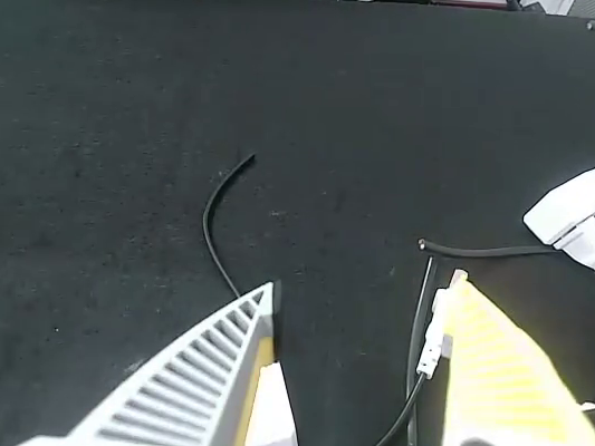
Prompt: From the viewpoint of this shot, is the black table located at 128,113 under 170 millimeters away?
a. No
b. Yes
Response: a

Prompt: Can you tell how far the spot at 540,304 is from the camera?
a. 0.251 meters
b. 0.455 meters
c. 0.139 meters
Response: a

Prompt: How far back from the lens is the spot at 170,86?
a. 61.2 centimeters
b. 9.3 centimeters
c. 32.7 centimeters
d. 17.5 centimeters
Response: c

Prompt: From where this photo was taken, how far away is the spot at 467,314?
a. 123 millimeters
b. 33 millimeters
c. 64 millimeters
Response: a

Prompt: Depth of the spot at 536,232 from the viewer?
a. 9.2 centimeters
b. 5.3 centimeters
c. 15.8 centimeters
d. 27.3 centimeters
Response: d

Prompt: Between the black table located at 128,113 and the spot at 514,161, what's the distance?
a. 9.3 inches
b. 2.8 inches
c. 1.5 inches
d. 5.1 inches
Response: a

